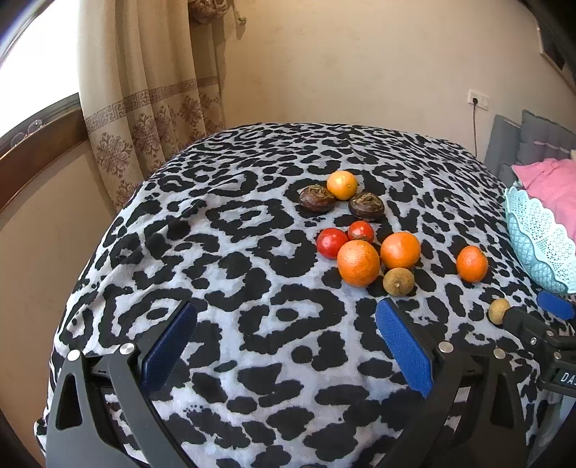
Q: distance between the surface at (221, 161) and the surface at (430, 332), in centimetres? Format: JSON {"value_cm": 37.5}
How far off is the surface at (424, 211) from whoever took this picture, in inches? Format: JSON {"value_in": 10.0}
